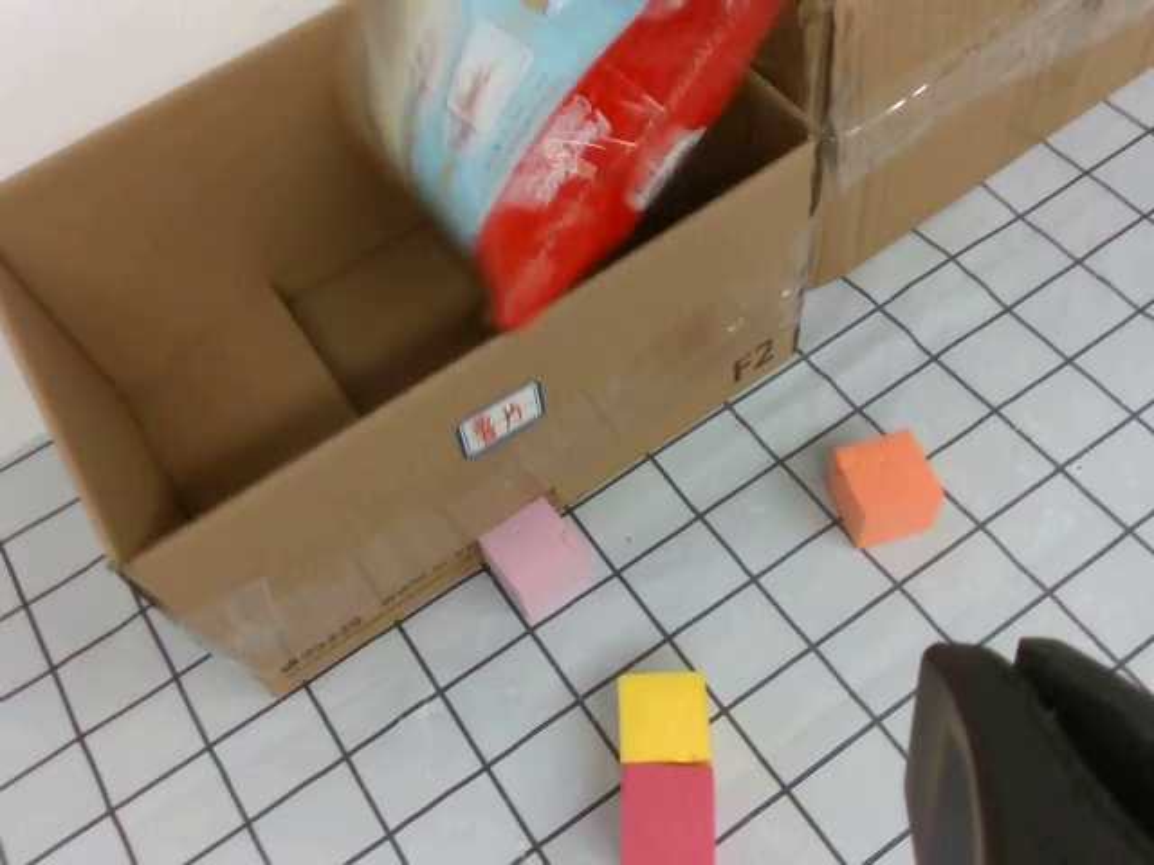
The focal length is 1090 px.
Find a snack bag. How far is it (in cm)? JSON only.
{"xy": [538, 121], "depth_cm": 38.4}
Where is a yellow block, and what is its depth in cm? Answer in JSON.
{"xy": [662, 703], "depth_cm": 44.2}
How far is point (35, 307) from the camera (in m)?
0.502
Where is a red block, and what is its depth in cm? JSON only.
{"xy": [668, 801], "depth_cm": 42.3}
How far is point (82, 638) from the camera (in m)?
0.530
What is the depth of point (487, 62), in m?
0.387
